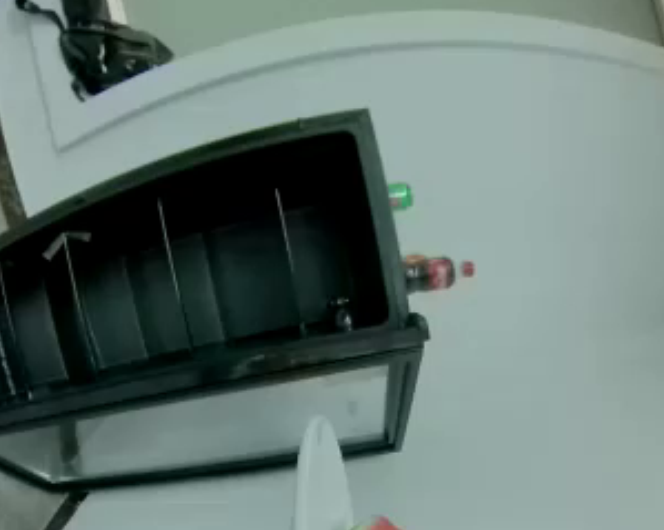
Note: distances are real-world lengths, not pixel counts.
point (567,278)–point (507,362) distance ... 34.5 cm.
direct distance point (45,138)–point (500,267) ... 146.5 cm.
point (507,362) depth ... 99.0 cm.
